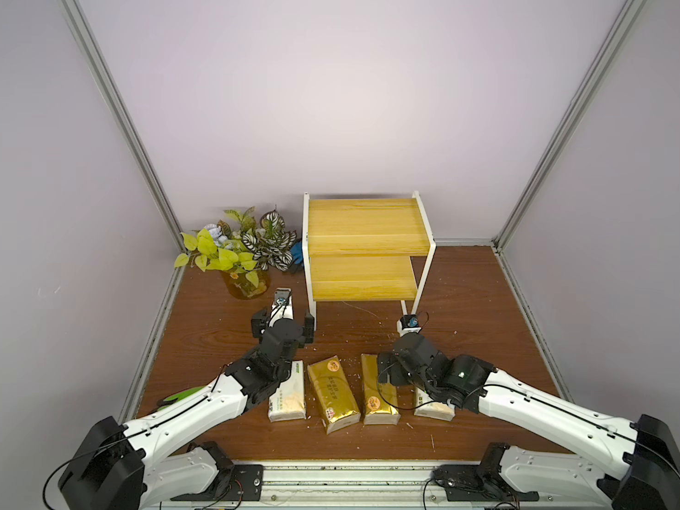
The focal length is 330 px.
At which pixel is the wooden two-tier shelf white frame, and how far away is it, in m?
(361, 250), 0.764 m
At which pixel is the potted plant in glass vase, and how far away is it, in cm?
(245, 246), 85.0 cm
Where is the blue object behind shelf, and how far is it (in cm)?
(298, 258), 115.4 cm
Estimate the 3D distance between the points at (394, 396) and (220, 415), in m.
0.445
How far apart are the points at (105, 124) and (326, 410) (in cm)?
93.7
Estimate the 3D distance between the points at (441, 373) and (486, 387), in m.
0.084
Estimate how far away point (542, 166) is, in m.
0.996
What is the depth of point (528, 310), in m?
1.110
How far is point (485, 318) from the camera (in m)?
1.081
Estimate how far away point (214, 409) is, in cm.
51.9
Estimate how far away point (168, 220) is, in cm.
115.3
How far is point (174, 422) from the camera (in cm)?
47.4
